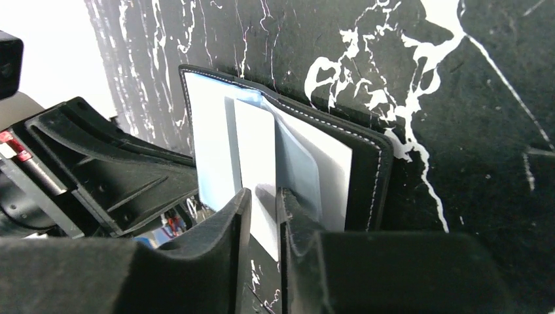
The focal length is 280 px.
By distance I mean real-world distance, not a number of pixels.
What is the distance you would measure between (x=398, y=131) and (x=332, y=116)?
27 millimetres

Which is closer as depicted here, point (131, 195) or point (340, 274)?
point (340, 274)

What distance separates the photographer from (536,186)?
0.07m

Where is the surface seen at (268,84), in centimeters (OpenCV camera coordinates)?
(-0.5, -3.8, 14.3)

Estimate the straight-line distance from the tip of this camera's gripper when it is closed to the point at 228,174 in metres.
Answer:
0.03

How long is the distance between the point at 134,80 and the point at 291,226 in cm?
36.2

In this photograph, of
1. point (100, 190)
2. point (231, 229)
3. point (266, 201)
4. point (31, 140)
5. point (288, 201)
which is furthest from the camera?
point (100, 190)

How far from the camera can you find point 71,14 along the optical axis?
1.670 feet

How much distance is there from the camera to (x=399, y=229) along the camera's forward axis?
10.7 centimetres

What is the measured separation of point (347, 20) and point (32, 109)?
0.23 m

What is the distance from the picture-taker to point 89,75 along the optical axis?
0.58m

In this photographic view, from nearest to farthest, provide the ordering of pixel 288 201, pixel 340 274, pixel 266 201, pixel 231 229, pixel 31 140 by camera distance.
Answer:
pixel 340 274, pixel 231 229, pixel 288 201, pixel 266 201, pixel 31 140

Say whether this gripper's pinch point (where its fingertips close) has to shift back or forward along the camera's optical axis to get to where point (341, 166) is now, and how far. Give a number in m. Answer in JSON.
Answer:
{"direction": "back", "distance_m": 0.039}

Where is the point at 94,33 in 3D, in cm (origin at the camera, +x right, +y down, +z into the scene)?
(-32.7, -22.6, 50.0)

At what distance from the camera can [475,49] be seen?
70 millimetres

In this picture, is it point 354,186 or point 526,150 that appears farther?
point 354,186

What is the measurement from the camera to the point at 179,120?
0.27 m

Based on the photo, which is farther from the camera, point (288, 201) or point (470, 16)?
point (288, 201)

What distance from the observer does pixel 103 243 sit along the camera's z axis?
0.03m

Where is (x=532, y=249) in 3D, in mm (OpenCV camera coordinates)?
(67, 24, 74)

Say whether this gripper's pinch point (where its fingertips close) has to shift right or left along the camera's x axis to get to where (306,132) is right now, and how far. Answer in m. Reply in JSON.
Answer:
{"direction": "right", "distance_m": 0.020}

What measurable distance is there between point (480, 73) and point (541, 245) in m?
0.05

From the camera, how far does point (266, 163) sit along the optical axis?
14.3 cm

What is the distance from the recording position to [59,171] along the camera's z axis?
7.28 inches

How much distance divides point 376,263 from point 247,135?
0.397 feet

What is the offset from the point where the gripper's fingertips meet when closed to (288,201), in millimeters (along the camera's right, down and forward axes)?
(12, 0, -30)

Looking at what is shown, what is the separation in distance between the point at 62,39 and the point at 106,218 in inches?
19.53
